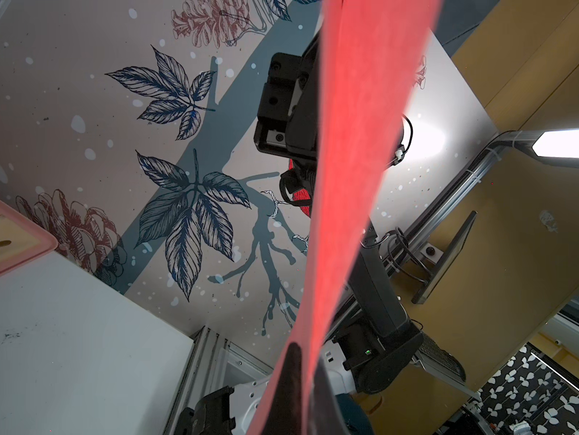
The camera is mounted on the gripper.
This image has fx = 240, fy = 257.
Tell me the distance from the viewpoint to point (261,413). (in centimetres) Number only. 7.0
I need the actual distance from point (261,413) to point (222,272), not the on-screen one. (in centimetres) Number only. 63.9
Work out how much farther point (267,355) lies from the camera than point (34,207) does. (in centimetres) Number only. 16.8
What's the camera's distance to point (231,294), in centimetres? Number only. 69.7
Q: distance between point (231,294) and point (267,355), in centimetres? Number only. 22.5
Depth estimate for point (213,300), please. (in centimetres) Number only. 69.6
